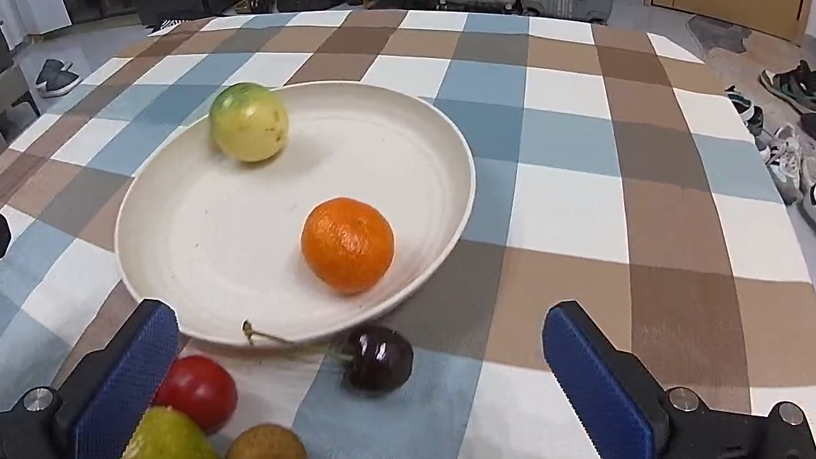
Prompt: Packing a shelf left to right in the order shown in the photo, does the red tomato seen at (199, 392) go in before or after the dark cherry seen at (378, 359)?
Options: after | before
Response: before

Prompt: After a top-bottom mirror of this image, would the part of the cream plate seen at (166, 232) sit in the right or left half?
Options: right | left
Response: left

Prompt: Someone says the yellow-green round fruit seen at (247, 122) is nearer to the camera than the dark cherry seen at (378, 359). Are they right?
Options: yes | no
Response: no

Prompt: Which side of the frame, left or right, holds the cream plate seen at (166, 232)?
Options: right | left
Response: left

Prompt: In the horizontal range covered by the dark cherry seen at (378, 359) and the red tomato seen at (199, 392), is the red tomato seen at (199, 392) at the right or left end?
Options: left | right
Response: left

